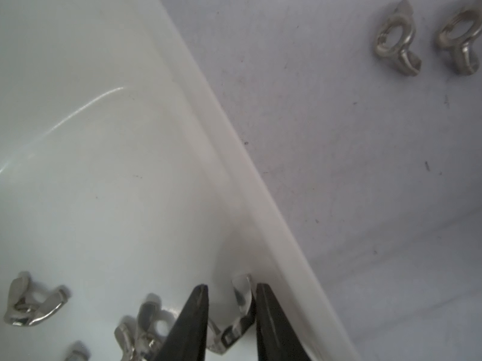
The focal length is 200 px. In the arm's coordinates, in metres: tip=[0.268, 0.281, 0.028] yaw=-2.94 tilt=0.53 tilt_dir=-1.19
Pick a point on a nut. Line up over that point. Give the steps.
Nut: at (232, 334)
Spot straight below the gripper: (237, 283)
Offset right in the picture ≈ -0.001 m
Offset up in the picture ≈ -0.019 m
Picture right, in the arm's axes = (cos(yaw), sin(yaw)) = (cos(-2.94), sin(-2.94)) = (-0.980, -0.200)
Picture up, in the arm's axes = (-sin(yaw), cos(yaw)) = (0.200, -0.980)
Move = offset right × picture right + offset up × picture up = -0.001 × (-0.980, -0.200) + (-0.019) × (0.200, -0.980) = (-0.003, 0.019) m
New position = tip + move = (0.268, 0.281) + (-0.003, 0.019) = (0.265, 0.300) m
Length of the move = √((-0.003)² + 0.019²) = 0.019 m
Lined up before the move (within 0.02 m)? 0.019 < 0.02, so yes
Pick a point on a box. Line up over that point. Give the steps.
Box: at (76, 202)
Spot straight below the gripper: (237, 283)
Offset right in the picture ≈ -0.092 m
Offset up in the picture ≈ 0.039 m
Picture right, in the arm's axes = (cos(yaw), sin(yaw)) = (cos(-2.94), sin(-2.94)) = (-0.980, -0.200)
Picture up, in the arm's axes = (-sin(yaw), cos(yaw)) = (0.200, -0.980)
Move = offset right × picture right + offset up × picture up = -0.092 × (-0.980, -0.200) + 0.039 × (0.200, -0.980) = (0.098, -0.020) m
New position = tip + move = (0.268, 0.281) + (0.098, -0.020) = (0.366, 0.261) m
Length of the move = √(0.098² + (-0.020)²) = 0.100 m
Lined up before the move (within 0.02 m)? 0.100 ≥ 0.02, so no
